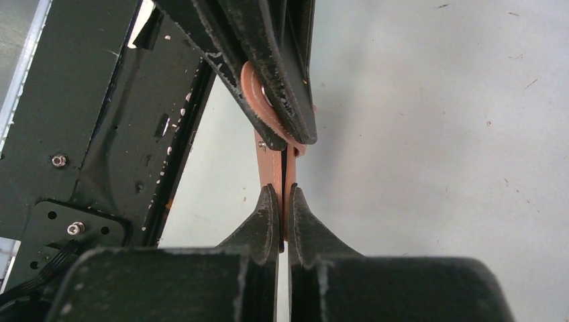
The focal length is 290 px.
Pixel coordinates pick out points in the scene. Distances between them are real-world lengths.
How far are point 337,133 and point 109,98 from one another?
0.19 meters

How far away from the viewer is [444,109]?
0.863 ft

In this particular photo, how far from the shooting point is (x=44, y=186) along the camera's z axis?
0.729ft

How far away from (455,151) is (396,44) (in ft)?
0.37

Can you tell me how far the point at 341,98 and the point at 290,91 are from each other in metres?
0.17

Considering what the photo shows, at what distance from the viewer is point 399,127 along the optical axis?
25.9cm

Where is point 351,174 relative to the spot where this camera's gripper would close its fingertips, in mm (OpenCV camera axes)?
(59, -5, 105)

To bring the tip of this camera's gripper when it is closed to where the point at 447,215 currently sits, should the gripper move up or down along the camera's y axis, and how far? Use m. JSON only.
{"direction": "down", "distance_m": 0.034}

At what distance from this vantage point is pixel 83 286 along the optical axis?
30 millimetres

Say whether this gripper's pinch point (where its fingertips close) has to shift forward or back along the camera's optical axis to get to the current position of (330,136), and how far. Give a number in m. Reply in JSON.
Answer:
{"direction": "forward", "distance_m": 0.102}

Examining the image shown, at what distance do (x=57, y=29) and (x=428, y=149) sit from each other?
12.65 inches

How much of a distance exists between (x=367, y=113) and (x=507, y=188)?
6.12 inches

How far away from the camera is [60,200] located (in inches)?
8.81

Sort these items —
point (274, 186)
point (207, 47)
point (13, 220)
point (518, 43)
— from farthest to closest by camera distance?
1. point (518, 43)
2. point (13, 220)
3. point (274, 186)
4. point (207, 47)

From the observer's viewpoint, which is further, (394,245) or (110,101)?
(394,245)

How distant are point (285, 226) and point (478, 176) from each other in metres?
0.25

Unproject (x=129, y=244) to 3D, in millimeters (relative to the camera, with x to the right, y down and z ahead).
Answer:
(-128, 68, 232)

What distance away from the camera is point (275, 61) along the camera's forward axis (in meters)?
0.09

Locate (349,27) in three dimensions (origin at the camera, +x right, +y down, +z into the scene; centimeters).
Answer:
(5.5, -11.7, 25.1)

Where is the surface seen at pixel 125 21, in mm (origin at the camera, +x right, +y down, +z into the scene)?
(-128, -110, 226)

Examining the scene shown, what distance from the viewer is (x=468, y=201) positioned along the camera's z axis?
0.879ft

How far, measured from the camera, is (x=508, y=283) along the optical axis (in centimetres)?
27.5

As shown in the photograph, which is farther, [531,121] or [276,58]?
[531,121]

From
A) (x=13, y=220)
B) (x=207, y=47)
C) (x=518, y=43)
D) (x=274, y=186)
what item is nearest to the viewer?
(x=207, y=47)

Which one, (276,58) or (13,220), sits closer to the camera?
(276,58)

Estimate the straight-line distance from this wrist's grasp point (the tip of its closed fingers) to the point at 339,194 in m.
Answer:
0.12

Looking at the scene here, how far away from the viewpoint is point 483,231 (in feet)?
0.89
